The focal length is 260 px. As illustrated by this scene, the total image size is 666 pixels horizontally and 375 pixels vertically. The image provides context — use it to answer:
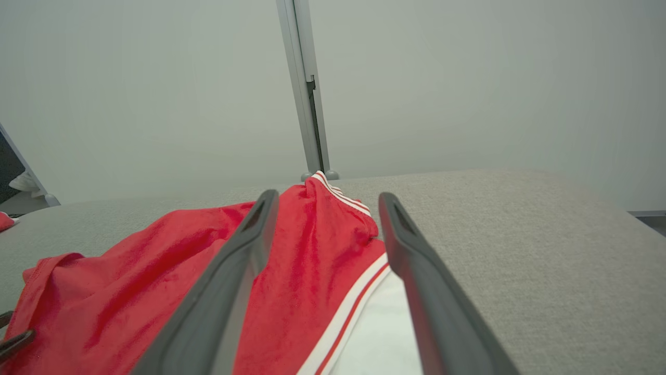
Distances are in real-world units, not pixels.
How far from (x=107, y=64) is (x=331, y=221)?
76.2 cm

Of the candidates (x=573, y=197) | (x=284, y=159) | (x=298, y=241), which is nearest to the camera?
(x=298, y=241)

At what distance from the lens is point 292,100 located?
0.633 m

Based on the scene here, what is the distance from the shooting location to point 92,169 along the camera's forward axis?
793 mm

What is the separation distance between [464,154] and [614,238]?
1.443ft

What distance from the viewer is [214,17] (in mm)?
554

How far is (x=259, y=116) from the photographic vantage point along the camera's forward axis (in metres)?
0.659

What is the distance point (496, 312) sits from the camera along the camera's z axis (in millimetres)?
193

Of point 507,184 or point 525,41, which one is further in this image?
point 525,41

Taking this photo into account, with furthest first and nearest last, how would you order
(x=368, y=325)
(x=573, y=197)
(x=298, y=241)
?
(x=573, y=197)
(x=298, y=241)
(x=368, y=325)

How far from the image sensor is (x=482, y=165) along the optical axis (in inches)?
26.17

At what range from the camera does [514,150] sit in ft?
2.093

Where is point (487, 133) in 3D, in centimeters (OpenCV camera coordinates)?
(38.8, -13.0, 62.4)

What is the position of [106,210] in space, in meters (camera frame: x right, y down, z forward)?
(-0.395, 0.043, 0.434)

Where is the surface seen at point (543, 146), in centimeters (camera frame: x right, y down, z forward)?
(53.5, -10.0, 62.3)

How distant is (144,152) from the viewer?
0.746m

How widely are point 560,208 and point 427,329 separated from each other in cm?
34.4

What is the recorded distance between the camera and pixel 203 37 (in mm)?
576

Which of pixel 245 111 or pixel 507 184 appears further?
pixel 245 111

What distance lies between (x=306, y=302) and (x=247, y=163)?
0.590m

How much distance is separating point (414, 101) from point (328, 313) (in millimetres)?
544

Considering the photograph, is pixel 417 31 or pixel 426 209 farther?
pixel 417 31

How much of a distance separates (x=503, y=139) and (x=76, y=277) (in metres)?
0.808
